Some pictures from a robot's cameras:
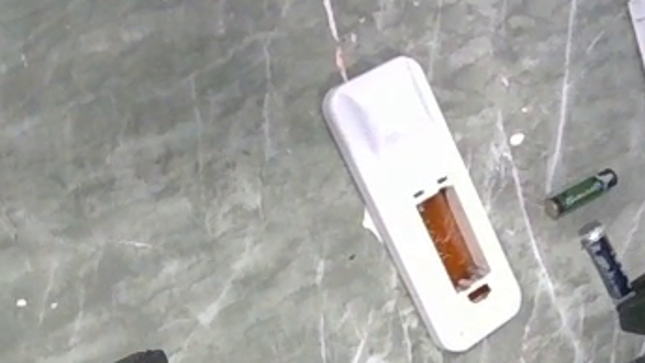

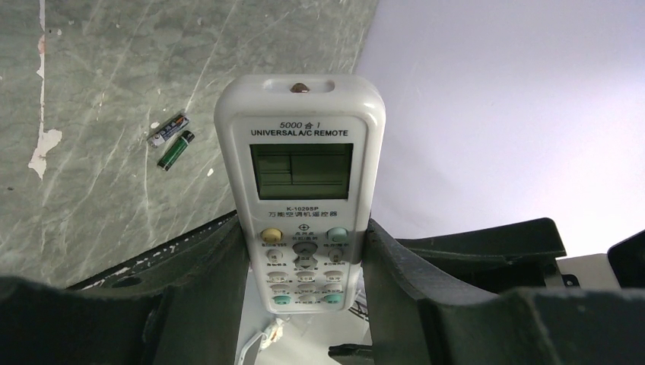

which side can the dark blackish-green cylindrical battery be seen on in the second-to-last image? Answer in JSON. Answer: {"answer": "right"}
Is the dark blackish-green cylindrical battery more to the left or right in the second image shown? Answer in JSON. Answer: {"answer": "left"}
